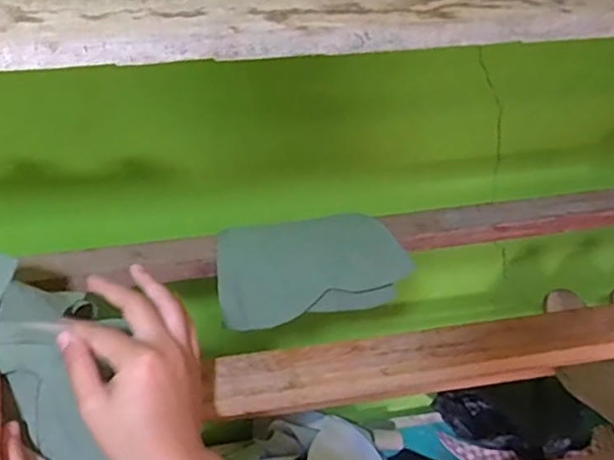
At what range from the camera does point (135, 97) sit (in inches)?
26.65

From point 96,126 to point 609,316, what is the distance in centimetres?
51.8

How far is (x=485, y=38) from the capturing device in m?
0.372

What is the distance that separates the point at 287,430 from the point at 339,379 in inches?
16.19

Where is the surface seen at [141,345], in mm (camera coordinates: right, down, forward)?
(-101, 70, 391)

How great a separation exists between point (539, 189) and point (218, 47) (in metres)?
0.652

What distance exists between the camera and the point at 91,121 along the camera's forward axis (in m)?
0.679

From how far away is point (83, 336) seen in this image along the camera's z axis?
0.395m

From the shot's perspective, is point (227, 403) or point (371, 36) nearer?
point (371, 36)

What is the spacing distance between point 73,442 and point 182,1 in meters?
0.291

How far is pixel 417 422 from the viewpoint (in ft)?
3.355

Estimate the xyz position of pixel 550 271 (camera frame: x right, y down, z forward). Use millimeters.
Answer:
(344, 60, 974)

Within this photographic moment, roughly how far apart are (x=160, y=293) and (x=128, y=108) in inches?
12.64

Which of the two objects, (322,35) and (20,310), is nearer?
(322,35)

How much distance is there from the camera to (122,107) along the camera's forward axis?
0.680 meters

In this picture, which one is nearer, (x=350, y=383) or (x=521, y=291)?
(x=350, y=383)

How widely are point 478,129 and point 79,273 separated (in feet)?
1.606

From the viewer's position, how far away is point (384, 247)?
23.95 inches

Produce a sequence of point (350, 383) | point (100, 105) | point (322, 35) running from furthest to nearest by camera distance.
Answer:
1. point (100, 105)
2. point (350, 383)
3. point (322, 35)

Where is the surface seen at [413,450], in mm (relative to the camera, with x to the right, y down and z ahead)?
(152, 323, 980)

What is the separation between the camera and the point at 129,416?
1.224 feet

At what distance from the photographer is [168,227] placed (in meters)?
0.758

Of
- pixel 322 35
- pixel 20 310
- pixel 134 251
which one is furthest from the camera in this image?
pixel 134 251
